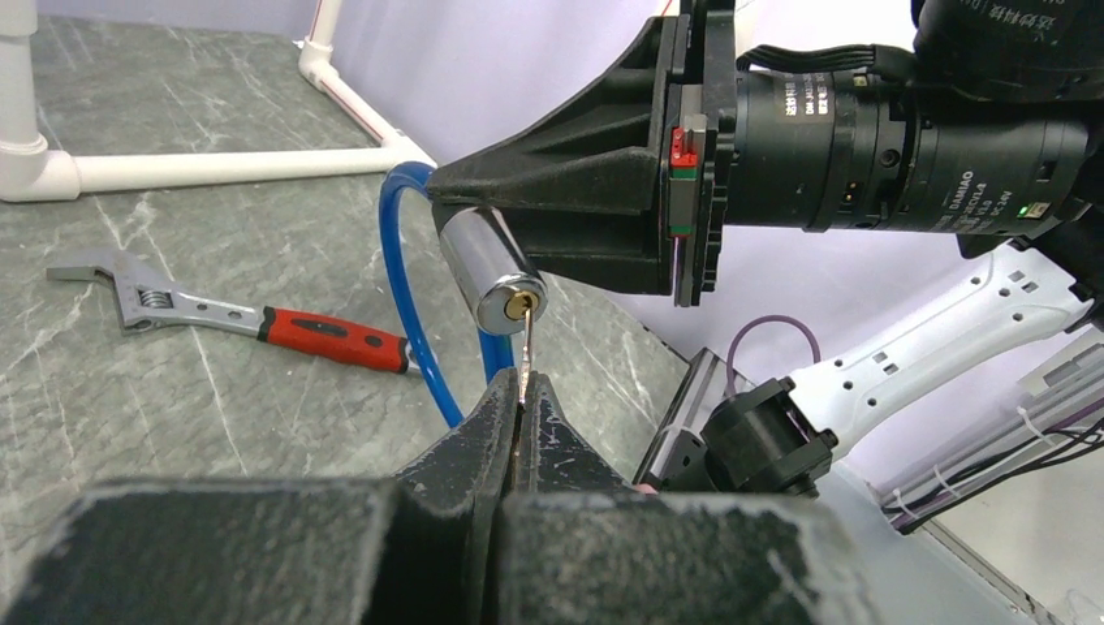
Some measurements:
would the red handle travel farther from the camera or closer to it on its way to the chrome cylinder? Return JSON.

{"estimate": "closer"}

Would the red handle have to shift to the right or to the left to be centred horizontally in the shot? Return JSON.

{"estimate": "right"}

which way does the chrome cylinder need to move to get to the red handle? left or right? Return JSON.

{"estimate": "left"}

